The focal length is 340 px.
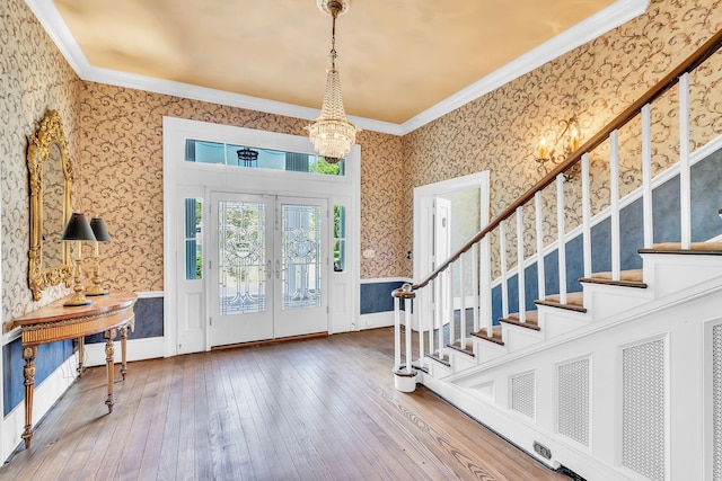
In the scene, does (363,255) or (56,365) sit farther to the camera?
(363,255)

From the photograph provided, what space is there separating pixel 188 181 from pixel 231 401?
8.41 feet

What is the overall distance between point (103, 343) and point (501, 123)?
496 centimetres

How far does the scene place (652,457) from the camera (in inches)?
63.7

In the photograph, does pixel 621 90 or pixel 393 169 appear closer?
pixel 621 90

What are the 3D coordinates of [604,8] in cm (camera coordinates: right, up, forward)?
(190, 182, 266)

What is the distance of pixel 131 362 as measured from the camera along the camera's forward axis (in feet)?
12.4

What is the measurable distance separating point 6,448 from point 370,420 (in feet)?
7.60

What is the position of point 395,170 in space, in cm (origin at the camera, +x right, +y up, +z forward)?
(54, 111, 536)

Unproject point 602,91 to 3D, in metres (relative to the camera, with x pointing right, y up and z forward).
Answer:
(1.99, 1.23, 2.79)

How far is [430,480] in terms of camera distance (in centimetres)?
192

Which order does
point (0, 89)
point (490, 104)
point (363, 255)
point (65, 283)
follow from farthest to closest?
point (363, 255) → point (490, 104) → point (65, 283) → point (0, 89)

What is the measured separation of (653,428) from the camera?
1610 millimetres

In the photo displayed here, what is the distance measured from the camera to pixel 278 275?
178 inches

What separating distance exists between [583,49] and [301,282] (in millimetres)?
3949

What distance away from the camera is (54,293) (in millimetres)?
2916

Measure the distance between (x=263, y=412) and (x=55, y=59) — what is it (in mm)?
3519

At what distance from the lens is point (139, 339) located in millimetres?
3848

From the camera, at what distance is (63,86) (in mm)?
3146

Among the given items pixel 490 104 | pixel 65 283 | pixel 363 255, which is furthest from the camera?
pixel 363 255

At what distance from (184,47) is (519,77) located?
330cm

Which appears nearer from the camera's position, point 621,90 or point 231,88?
point 621,90

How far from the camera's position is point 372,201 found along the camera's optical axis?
5.18 meters
